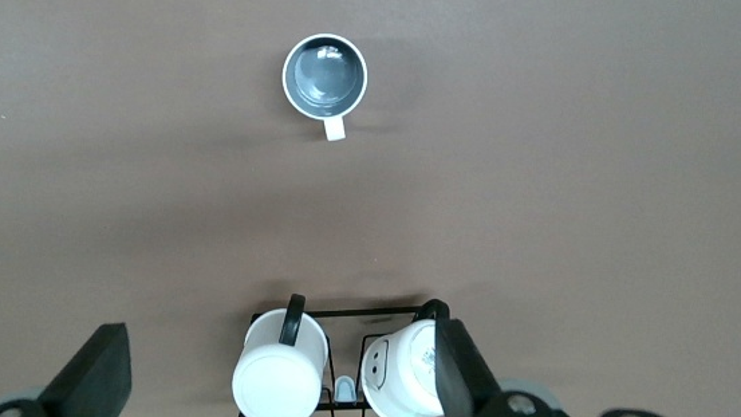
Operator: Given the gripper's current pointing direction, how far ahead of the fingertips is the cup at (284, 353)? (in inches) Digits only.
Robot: 12.6
